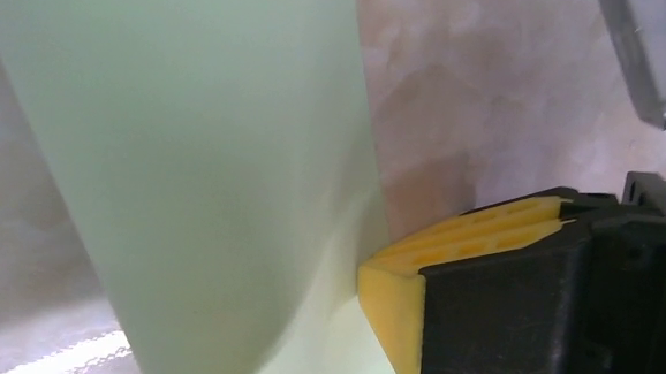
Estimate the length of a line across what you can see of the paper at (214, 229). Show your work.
True span ≈ 8.3 cm
Endpoints: (85, 245), (382, 209)
Span in the image = √((382 − 85)² + (245 − 209)²) = 299 px
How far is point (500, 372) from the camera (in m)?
0.10
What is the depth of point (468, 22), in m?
0.14
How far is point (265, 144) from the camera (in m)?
0.12
